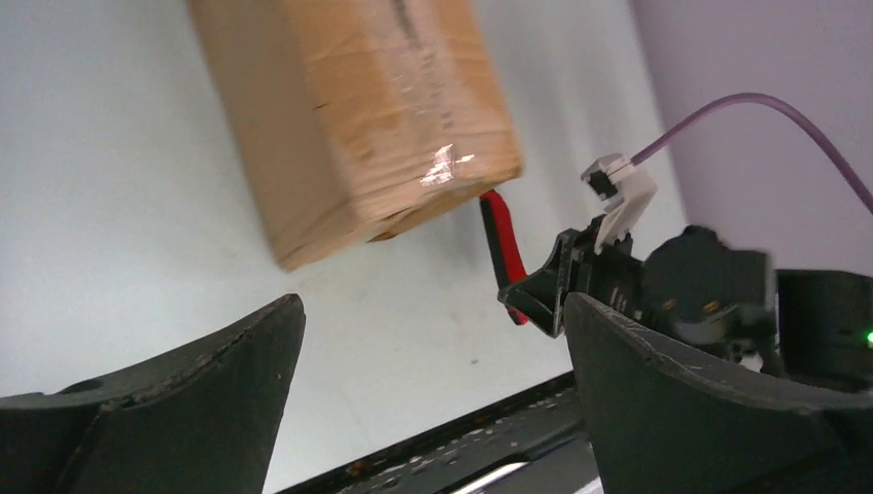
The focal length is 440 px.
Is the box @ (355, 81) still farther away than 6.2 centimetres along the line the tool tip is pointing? yes
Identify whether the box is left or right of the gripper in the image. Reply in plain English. The box lies to the gripper's left.
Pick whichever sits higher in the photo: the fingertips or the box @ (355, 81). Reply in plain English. In the photo, the box @ (355, 81) appears higher than the fingertips.
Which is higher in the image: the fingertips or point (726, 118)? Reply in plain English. In the image, point (726, 118) appears higher than the fingertips.
